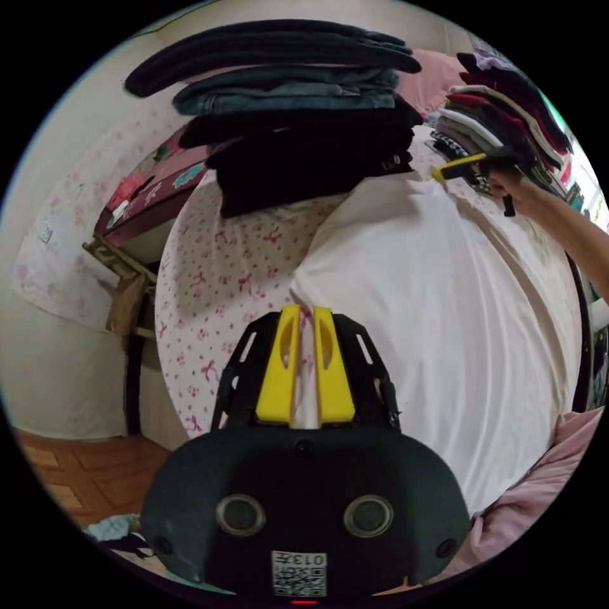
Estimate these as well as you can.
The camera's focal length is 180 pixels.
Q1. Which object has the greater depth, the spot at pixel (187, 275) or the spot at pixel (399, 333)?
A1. the spot at pixel (187, 275)

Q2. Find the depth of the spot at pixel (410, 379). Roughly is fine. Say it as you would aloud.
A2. seventeen centimetres

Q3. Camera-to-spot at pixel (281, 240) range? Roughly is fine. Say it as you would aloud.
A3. twenty-five centimetres

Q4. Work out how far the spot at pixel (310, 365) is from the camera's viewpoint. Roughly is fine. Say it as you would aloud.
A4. nineteen centimetres

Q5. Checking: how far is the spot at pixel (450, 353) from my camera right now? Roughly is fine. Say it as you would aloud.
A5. seventeen centimetres

